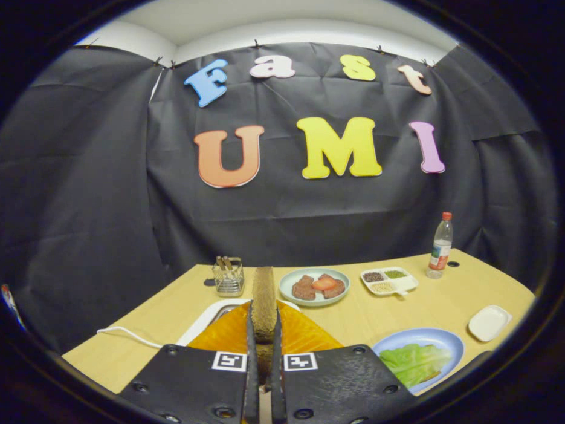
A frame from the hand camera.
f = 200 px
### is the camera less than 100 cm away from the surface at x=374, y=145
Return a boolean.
true

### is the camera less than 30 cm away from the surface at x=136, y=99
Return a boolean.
false

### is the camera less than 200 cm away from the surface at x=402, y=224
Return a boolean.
true

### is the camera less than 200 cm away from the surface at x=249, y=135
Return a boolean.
true

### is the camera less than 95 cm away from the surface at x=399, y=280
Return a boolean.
true

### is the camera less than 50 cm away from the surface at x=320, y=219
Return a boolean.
false

